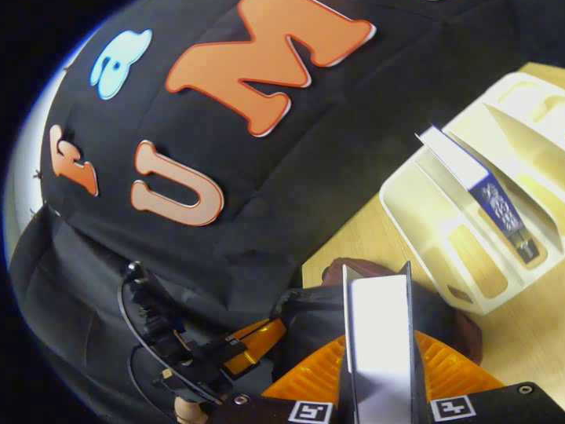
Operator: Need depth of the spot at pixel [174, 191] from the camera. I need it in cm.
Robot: 64.0 centimeters
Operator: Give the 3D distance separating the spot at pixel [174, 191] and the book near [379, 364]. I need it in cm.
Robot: 65.7 centimeters
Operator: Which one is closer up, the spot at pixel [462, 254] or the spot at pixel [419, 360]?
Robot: the spot at pixel [419, 360]
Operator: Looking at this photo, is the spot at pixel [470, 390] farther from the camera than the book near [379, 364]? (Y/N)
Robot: N
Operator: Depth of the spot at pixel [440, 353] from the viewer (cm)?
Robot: 8.3 centimeters
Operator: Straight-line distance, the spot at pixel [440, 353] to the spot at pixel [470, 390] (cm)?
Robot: 3.4 centimeters
